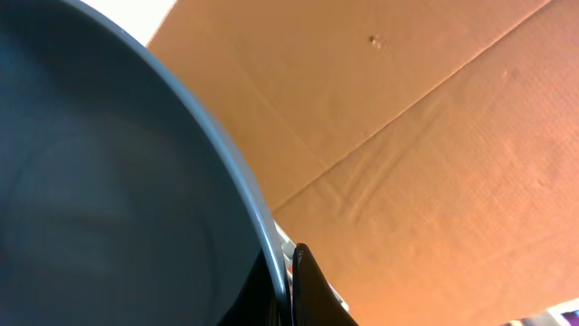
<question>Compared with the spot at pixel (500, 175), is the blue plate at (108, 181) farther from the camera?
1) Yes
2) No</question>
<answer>2) No</answer>
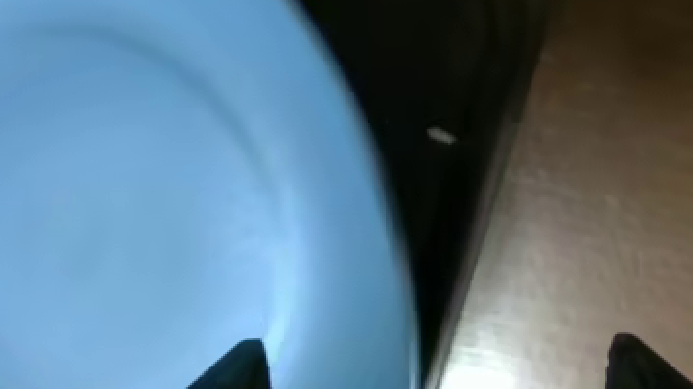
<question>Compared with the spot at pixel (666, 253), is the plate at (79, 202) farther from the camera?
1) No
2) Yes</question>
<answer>2) Yes</answer>
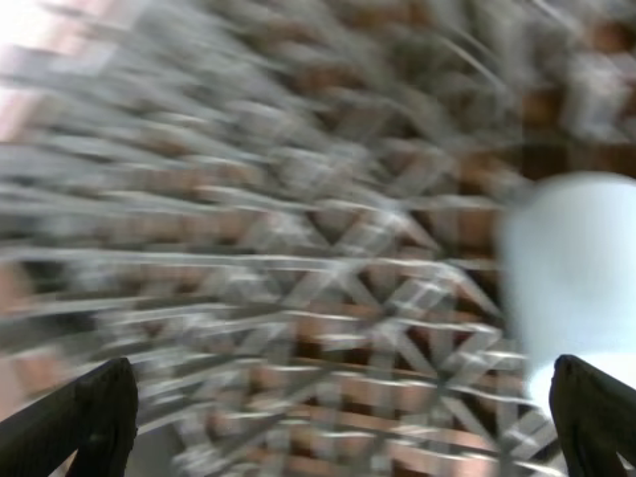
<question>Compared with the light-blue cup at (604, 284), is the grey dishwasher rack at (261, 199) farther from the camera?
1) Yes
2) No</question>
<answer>1) Yes</answer>
